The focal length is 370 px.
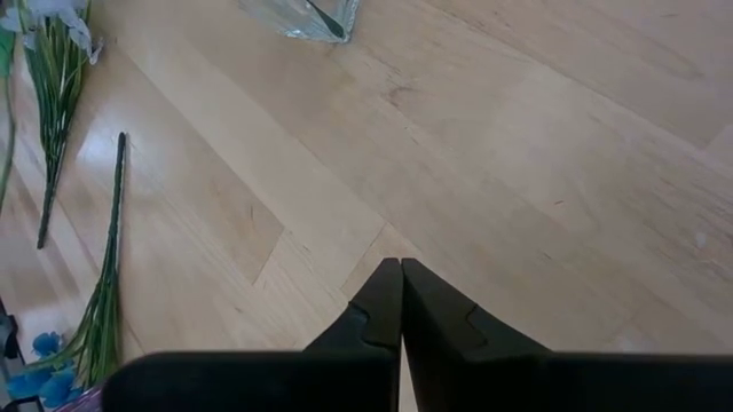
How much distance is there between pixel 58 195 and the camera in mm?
393

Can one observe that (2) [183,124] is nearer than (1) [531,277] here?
No

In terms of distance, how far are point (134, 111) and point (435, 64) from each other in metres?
0.27

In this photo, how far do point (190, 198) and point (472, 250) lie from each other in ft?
0.68

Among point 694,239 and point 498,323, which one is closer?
point 498,323

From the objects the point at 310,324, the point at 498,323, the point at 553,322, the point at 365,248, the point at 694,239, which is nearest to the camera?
the point at 498,323

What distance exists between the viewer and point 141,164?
304mm

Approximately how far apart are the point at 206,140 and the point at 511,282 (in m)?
0.22

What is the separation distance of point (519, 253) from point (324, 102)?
0.12 metres

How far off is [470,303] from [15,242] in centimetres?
61.0

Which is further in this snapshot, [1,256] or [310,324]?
[1,256]

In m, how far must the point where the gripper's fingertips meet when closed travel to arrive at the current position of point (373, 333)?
0.05

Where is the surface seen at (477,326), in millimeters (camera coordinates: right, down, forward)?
(20, 21, 66)

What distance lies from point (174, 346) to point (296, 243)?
0.15 metres

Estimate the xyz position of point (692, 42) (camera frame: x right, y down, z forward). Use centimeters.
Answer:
(10.7, -5.5, 12.1)

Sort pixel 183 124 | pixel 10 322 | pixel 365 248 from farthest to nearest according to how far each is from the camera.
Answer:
pixel 10 322, pixel 183 124, pixel 365 248

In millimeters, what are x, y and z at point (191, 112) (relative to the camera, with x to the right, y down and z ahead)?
(-127, -69, 266)

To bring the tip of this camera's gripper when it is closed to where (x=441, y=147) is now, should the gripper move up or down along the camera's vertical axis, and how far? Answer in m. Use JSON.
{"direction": "up", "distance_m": 0.046}

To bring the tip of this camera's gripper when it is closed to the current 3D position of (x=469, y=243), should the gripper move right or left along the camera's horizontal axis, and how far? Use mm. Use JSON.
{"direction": "right", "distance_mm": 34}

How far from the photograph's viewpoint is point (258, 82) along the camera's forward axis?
229 mm

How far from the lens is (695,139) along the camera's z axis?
0.398 feet

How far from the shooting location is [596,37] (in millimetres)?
135

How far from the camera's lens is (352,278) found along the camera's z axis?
19.5 cm

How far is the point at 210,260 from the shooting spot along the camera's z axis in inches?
10.19

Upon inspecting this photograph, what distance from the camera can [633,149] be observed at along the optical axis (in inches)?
5.12

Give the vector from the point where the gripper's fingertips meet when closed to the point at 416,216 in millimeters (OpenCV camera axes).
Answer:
(12, -14, 66)

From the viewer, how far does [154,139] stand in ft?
0.96
